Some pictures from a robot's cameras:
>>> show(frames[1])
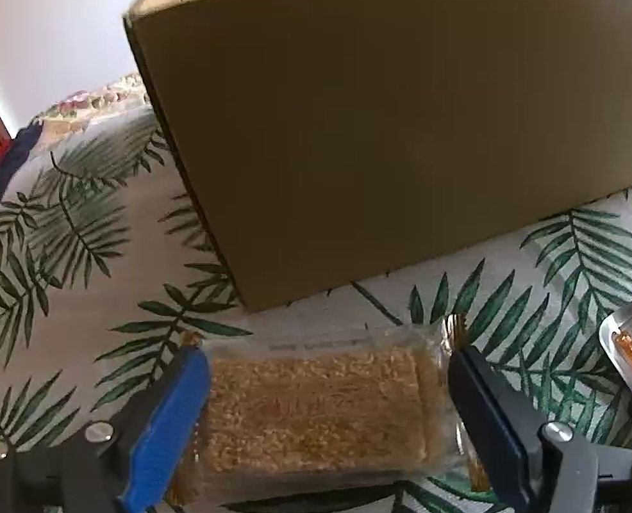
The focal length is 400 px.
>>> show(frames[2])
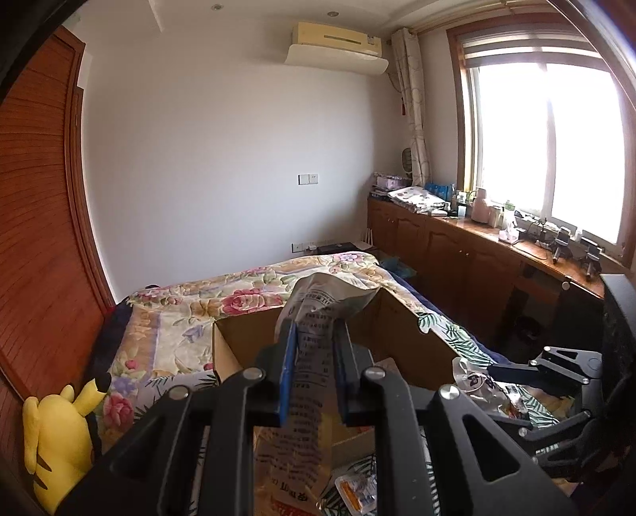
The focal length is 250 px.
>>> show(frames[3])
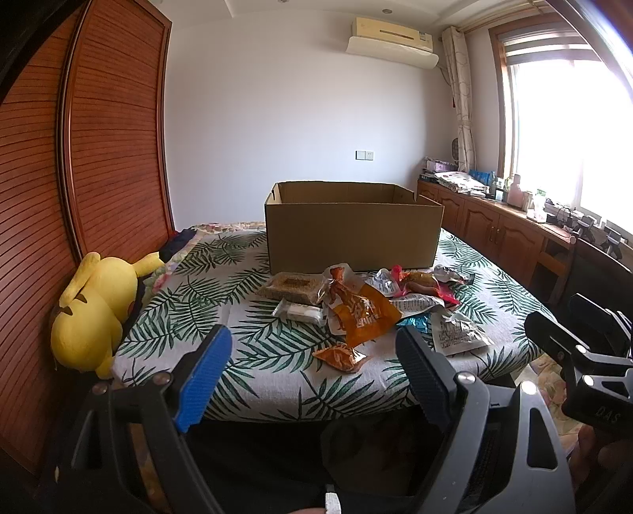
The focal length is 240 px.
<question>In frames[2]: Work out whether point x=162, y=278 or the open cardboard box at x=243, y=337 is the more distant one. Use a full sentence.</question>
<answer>Looking at point x=162, y=278 and the open cardboard box at x=243, y=337, the one further back is point x=162, y=278.</answer>
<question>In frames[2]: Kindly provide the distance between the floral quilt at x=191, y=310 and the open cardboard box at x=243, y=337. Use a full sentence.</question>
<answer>The floral quilt at x=191, y=310 and the open cardboard box at x=243, y=337 are 0.760 m apart.</answer>
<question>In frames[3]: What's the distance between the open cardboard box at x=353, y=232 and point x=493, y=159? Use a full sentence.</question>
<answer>The direct distance between the open cardboard box at x=353, y=232 and point x=493, y=159 works out to 2.040 m.</answer>
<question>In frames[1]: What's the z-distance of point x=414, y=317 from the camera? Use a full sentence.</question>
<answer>Point x=414, y=317 is at a depth of 0.152 m.</answer>
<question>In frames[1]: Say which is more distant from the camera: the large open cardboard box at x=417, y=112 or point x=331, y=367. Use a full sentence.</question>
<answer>Comparing how far the large open cardboard box at x=417, y=112 and point x=331, y=367 are from the camera, the farther is point x=331, y=367.</answer>
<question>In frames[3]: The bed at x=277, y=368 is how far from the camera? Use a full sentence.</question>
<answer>The camera sees the bed at x=277, y=368 at a depth of 0.231 m.</answer>
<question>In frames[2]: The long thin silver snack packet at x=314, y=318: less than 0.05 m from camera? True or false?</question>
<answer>False</answer>
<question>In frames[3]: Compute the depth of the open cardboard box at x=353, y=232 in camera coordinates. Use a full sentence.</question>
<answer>The depth at the open cardboard box at x=353, y=232 is 0.382 m.</answer>
